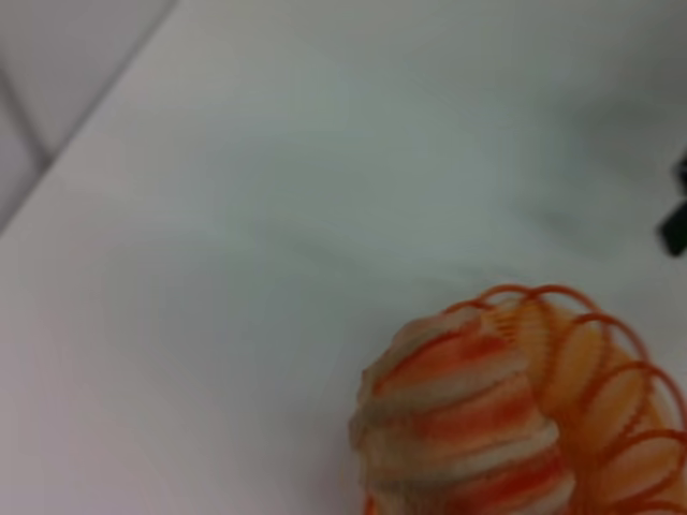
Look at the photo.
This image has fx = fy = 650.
Q: So which is further, the spot at pixel (582, 457) or the spot at pixel (134, 255)? Tell me briefly.
A: The spot at pixel (134, 255).
Q: Guess how far the spot at pixel (92, 164) is from the lens. Answer in centimetres. A rough figure will do. Tell me briefly.
A: It's about 40 centimeters away.
Q: the depth at the spot at pixel (520, 227)? Answer in centimetres. A rough figure will do. Tell me briefly.
A: 38 centimeters or so.
Q: What depth does the camera see the spot at pixel (550, 39) at? Answer in centimetres. A rough figure will do. Tell me briefly.
A: Around 45 centimeters.
Q: Estimate how far from the lens the spot at pixel (113, 197) is. Answer in centimetres. A rough figure will do. Tell me briefly.
A: I'd estimate 39 centimeters.
Q: how far between the spot at pixel (113, 197) and the spot at pixel (550, 39)
Answer in centimetres. A rough figure will do. Tell me briefly.
A: Approximately 31 centimeters.
Q: What distance separates the spot at pixel (311, 137) from the camera? Answer in centimetres. A rough figure will do. Tell me briefly.
A: I'd say 41 centimeters.
